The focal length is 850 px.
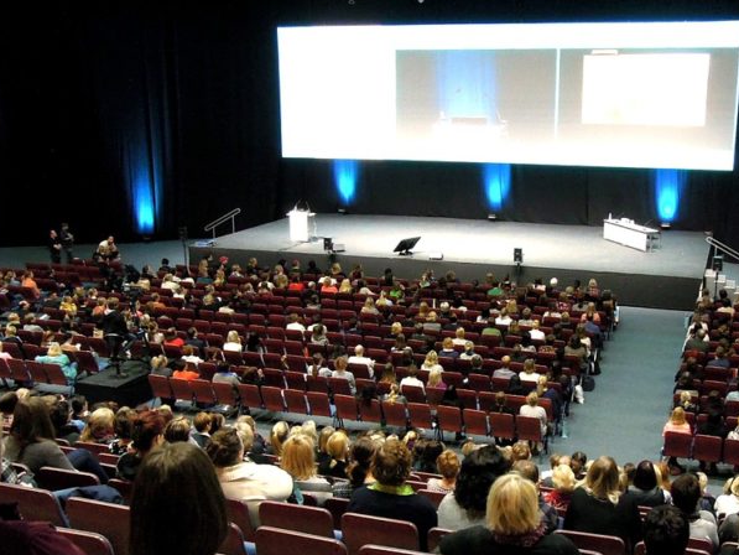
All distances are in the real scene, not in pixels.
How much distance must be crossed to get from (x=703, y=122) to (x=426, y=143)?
6.70 metres

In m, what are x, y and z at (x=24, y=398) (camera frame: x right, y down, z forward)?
(-2.26, 0.80, 5.74)

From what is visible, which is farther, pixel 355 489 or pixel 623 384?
pixel 623 384

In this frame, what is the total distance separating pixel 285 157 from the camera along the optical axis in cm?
2430

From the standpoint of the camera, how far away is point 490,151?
2124 centimetres

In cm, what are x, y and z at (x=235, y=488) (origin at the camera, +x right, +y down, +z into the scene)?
(-77, 122, 490)

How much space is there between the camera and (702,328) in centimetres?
1292

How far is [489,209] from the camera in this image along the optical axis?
23465mm

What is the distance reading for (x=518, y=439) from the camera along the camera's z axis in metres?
9.80

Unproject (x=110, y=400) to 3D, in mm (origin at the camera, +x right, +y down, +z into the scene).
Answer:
(-3233, 1559, 10854)

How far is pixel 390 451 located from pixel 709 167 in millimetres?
16554

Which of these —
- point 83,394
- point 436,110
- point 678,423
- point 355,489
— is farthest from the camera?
point 436,110

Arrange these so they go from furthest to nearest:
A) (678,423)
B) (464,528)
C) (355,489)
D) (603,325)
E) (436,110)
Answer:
1. (436,110)
2. (603,325)
3. (678,423)
4. (355,489)
5. (464,528)

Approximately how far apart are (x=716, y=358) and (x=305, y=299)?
7.17 meters

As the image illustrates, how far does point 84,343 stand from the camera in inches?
501

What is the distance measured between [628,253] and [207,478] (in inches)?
688

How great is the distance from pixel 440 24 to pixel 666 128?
6.06m

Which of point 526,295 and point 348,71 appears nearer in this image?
point 526,295

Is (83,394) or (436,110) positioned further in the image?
(436,110)

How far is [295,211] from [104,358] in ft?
28.0

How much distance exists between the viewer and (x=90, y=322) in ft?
46.1

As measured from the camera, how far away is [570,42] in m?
19.9

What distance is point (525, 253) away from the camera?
18.9m
